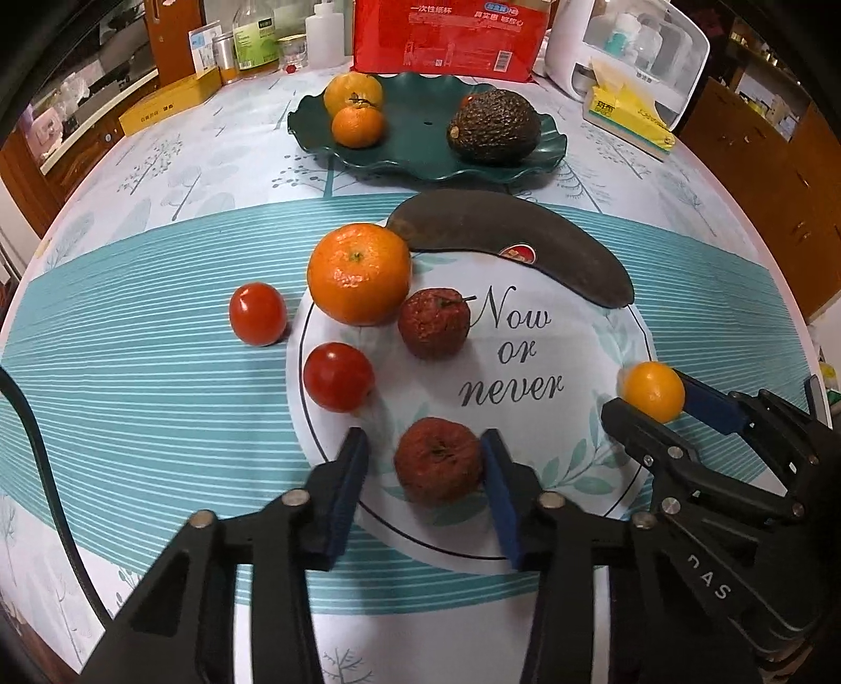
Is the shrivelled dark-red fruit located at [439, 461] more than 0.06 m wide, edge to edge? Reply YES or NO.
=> NO.
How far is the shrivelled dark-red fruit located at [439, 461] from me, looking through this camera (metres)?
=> 0.102 m.
